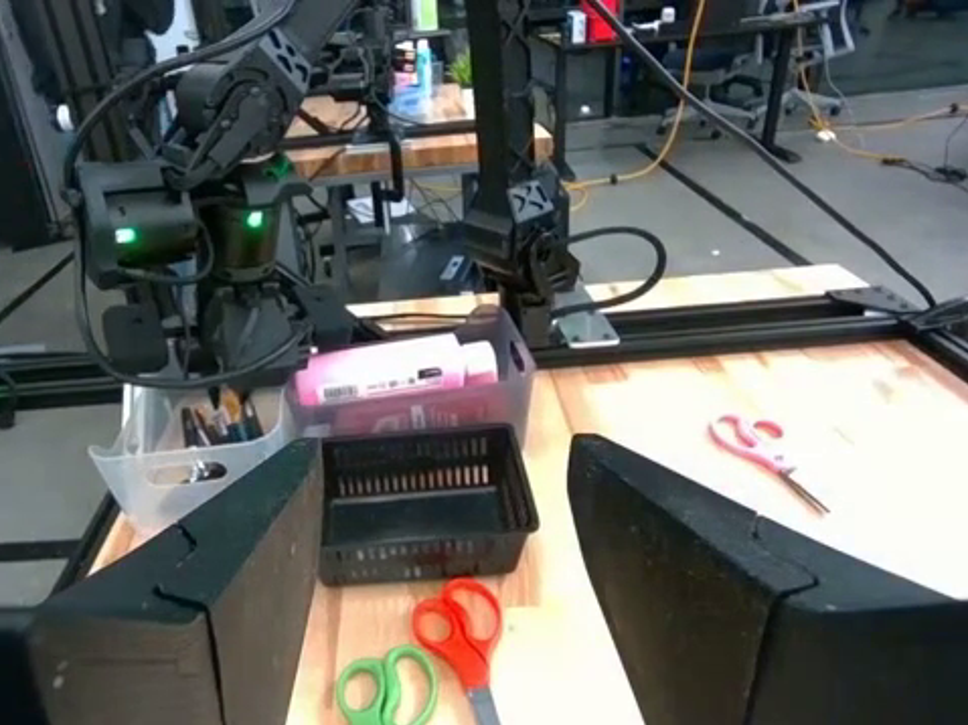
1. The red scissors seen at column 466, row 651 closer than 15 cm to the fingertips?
No.
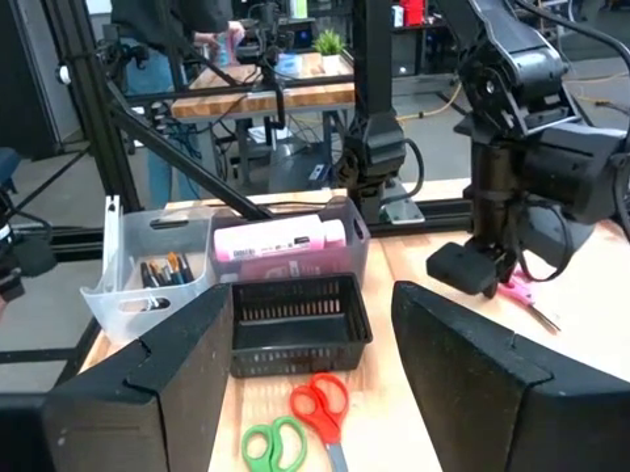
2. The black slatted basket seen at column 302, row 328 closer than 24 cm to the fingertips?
No.
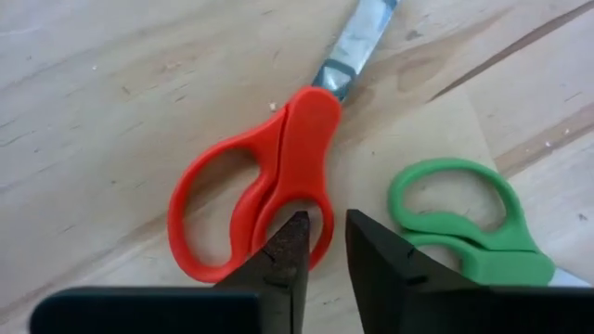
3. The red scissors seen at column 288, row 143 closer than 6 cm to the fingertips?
Yes.
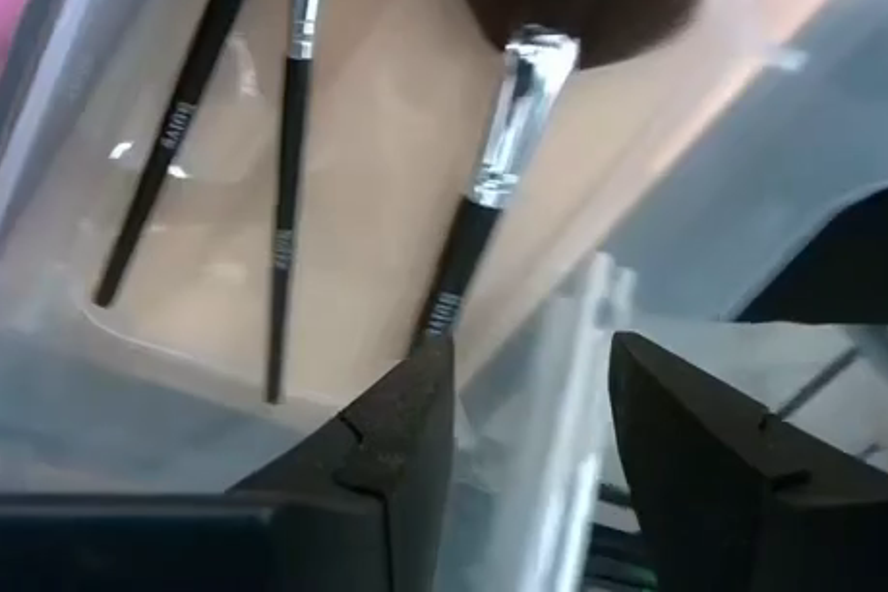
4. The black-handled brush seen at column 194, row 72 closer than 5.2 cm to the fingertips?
No.
